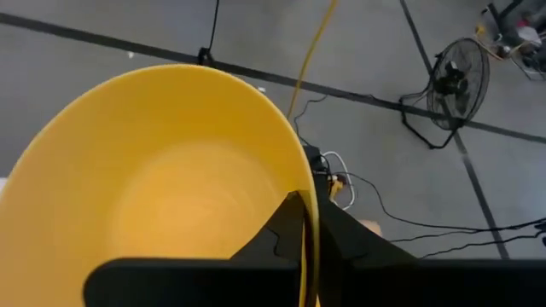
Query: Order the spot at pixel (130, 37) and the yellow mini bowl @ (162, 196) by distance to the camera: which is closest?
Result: The yellow mini bowl @ (162, 196) is the nearer one.
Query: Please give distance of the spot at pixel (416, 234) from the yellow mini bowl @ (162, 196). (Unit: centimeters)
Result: My estimate is 125.2 centimeters.
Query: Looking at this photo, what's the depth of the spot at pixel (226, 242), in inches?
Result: The spot at pixel (226, 242) sits about 5.5 inches away.
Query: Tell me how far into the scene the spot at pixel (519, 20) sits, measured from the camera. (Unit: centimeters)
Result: Close to 242.6 centimeters.
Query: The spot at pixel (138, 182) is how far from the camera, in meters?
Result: Approximately 0.145 meters.
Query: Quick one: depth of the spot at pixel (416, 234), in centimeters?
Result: It's about 115.9 centimeters away.
